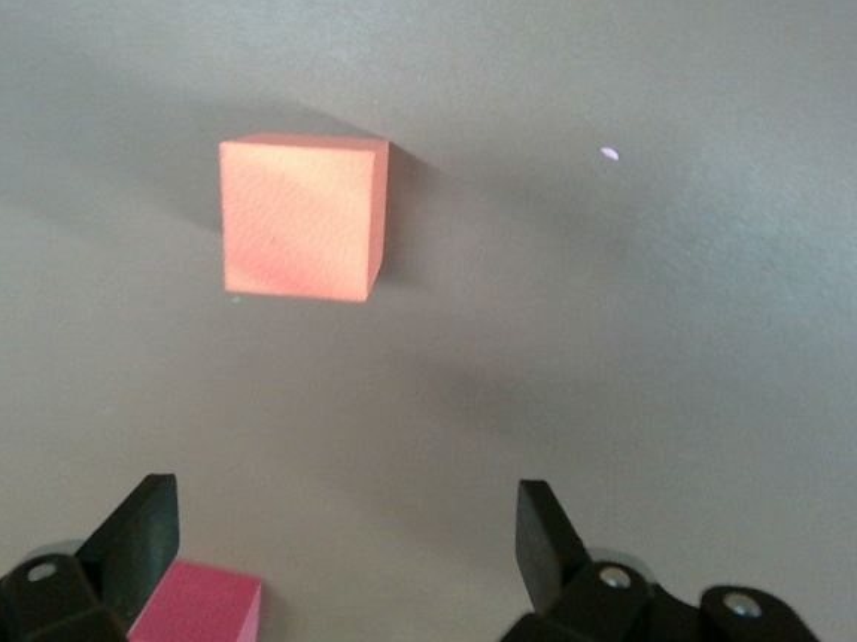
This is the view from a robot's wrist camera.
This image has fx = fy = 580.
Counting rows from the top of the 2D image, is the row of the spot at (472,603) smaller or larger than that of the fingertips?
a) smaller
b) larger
b) larger

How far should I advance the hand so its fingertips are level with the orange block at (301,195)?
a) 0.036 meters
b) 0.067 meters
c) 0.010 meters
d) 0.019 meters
b) 0.067 meters

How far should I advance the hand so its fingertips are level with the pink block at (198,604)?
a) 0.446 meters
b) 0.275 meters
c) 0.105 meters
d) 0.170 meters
d) 0.170 meters

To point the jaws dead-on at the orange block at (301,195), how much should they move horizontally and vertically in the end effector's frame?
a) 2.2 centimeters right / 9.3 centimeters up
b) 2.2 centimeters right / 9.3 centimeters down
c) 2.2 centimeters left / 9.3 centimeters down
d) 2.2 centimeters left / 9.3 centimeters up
d) 2.2 centimeters left / 9.3 centimeters up

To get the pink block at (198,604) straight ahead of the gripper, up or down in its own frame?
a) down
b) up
a) down

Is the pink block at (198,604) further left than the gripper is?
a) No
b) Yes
b) Yes

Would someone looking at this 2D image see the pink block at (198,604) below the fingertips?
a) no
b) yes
b) yes

